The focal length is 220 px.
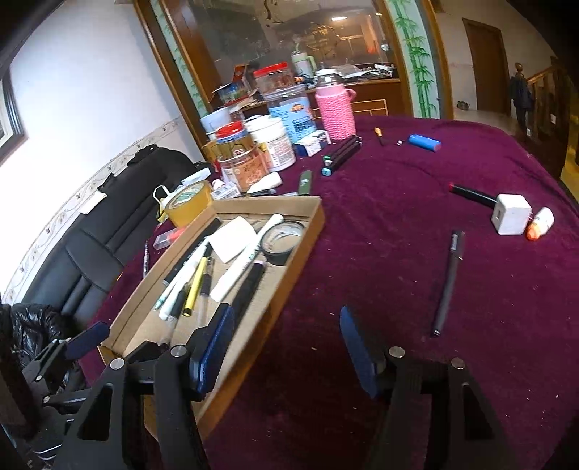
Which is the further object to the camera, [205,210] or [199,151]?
[199,151]

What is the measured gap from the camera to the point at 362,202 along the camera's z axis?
300 millimetres

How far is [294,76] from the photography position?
101.7 centimetres

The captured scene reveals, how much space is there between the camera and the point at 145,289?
0.272 meters

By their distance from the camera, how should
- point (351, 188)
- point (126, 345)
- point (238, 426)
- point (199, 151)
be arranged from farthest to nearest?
point (199, 151) > point (351, 188) > point (126, 345) > point (238, 426)

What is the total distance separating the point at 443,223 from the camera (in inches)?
8.87

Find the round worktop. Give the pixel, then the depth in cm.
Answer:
(398, 224), 24.9 cm

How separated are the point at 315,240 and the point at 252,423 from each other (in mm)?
213

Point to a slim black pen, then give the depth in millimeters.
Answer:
(447, 284), 167 millimeters

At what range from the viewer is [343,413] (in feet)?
0.430

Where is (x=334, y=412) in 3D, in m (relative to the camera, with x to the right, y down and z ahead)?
(0.037, 0.125, 0.134)

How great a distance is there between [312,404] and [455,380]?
0.126 m

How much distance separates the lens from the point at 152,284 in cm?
28.2

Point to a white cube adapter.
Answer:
[511, 214]

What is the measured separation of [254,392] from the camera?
16.3 cm

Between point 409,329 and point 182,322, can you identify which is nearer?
point 409,329

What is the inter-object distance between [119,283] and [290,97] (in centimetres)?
54.4

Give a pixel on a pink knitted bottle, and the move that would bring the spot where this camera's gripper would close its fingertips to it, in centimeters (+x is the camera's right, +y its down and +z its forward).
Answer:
(335, 114), offset (11.5, -35.2, 31.4)

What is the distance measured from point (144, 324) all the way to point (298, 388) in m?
0.233

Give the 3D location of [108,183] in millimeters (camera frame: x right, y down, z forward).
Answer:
(-1102, -409, 1008)

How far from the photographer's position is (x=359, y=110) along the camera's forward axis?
0.982m
